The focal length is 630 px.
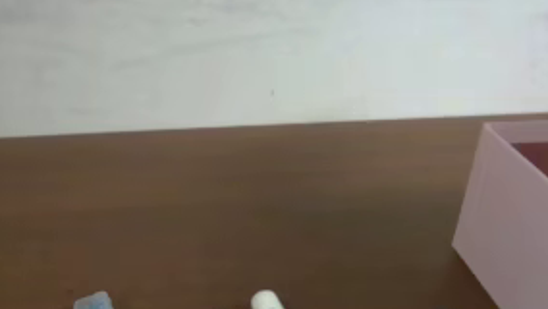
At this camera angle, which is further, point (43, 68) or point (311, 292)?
point (43, 68)

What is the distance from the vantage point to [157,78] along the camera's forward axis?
612mm

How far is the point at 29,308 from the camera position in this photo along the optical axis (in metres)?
0.369

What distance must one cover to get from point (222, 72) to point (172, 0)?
0.084 metres

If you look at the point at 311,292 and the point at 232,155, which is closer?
the point at 311,292

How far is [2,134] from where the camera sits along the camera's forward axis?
601mm

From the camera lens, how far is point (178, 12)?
0.590 m

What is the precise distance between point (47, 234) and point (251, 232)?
5.99 inches

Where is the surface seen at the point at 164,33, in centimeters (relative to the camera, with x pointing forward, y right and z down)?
(59.5, -10.4, -11.3)

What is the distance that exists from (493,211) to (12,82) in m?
0.435

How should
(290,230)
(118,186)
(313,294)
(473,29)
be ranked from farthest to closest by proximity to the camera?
(473,29) → (118,186) → (290,230) → (313,294)

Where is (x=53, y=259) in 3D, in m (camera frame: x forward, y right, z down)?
(0.416, -0.154, 0.073)

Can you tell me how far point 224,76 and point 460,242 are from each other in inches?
11.13

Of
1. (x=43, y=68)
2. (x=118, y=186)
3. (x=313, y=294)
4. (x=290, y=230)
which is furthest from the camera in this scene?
(x=43, y=68)

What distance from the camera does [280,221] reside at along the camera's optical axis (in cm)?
48.1

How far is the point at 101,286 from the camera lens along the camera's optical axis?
39.3cm

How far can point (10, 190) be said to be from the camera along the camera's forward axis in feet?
1.651

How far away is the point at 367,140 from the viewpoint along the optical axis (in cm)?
63.3

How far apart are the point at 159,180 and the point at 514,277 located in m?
0.284

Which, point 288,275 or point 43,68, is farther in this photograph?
point 43,68

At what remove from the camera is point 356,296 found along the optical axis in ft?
1.323

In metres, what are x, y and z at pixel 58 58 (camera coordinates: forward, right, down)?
(0.583, -0.204, -0.091)

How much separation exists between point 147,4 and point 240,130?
151 mm
